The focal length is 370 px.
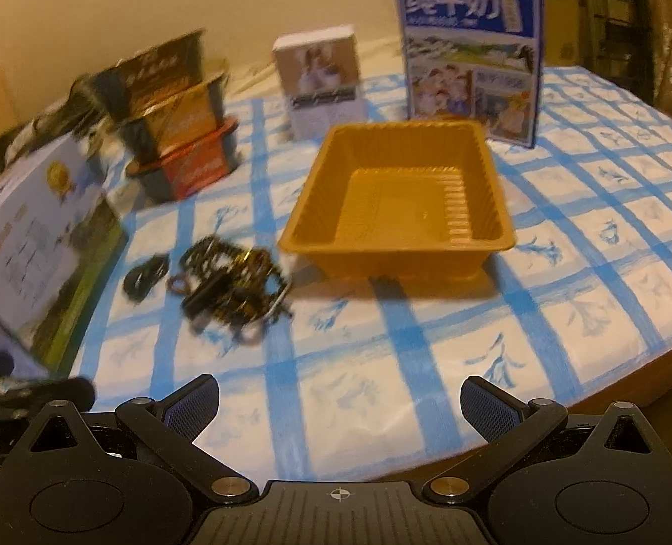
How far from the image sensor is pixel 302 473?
0.816 feet

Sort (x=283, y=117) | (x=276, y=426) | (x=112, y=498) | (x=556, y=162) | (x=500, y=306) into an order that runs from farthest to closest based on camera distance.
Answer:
(x=283, y=117)
(x=556, y=162)
(x=500, y=306)
(x=276, y=426)
(x=112, y=498)

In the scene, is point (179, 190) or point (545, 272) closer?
point (545, 272)

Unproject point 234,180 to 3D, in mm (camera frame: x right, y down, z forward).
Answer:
(-164, -150, 580)

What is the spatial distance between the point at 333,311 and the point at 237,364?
0.103 metres

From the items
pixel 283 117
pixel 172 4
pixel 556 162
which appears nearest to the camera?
pixel 556 162

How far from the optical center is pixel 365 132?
1.636ft

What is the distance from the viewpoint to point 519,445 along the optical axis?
0.066m

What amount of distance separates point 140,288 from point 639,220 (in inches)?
25.65

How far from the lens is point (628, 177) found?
43.7 centimetres

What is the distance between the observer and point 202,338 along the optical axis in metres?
0.358

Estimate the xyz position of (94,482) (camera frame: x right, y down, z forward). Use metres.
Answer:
(-0.043, 0.036, 0.048)

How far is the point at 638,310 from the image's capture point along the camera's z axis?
0.937 feet

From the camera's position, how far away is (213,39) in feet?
3.626

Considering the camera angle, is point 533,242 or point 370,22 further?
point 370,22

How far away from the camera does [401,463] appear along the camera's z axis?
245 mm

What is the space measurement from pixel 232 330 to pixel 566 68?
3.660 ft

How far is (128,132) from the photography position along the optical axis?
1.525 ft

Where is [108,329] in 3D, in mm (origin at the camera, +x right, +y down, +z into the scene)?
(-278, 67, 393)

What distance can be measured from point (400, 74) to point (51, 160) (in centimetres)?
80.9

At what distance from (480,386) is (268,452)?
205 mm

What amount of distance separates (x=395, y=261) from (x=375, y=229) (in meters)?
0.093

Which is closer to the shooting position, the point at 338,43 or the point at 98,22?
the point at 338,43
